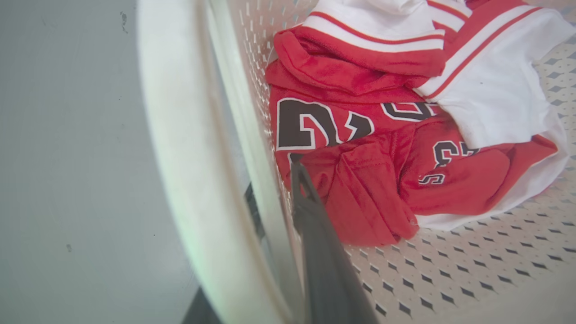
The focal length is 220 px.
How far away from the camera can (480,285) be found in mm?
125

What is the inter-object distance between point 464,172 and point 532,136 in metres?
0.076

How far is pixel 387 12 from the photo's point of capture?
0.527ft

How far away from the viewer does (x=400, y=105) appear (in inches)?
7.15

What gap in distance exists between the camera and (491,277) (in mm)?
129

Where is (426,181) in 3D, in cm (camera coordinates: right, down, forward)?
(11.0, 2.3, 17.6)

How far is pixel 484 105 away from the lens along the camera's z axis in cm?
16.6

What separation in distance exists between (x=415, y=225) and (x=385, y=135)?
76 millimetres

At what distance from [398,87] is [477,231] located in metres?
0.129

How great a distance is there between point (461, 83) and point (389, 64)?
57 mm

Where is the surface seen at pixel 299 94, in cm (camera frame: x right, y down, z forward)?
(1.0, -4.8, 18.1)

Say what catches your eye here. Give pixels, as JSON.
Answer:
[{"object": "handle", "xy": [180, 135]}]

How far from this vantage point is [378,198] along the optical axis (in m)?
0.168

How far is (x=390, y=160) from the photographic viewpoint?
7.10 inches

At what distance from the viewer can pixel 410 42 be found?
0.528 feet
